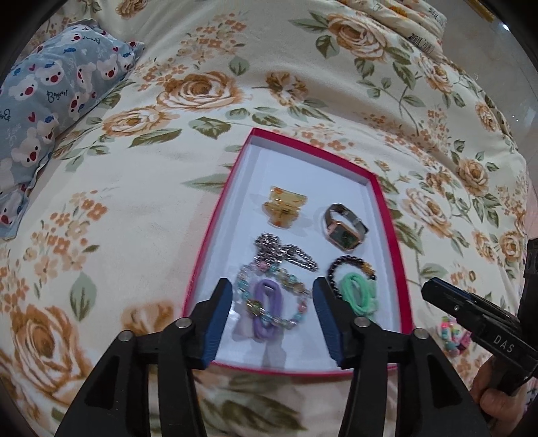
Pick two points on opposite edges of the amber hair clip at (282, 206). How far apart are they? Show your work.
Real size ~ 4.0 cm
Edge pixels: (274, 225), (290, 191)
Size in pixels = sqrt((290 - 274)**2 + (225 - 191)**2) = 38 px
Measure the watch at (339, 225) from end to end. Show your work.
Real size ~ 5.5 cm
Edge pixels: (324, 212), (361, 243)
Size in pixels = sqrt((361 - 324)**2 + (243 - 212)**2) = 48 px
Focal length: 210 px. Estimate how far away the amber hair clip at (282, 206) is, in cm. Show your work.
Distance from the camera = focal length * real size / size in pixels = 210 * 4.0 / 38 = 22.1 cm
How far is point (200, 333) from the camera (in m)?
0.072
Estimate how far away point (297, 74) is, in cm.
36.1
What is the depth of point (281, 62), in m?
0.344
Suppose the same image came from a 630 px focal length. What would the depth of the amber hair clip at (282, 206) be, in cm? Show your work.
Distance from the camera = focal length * real size / size in pixels = 630 * 4.0 / 38 = 66.3 cm
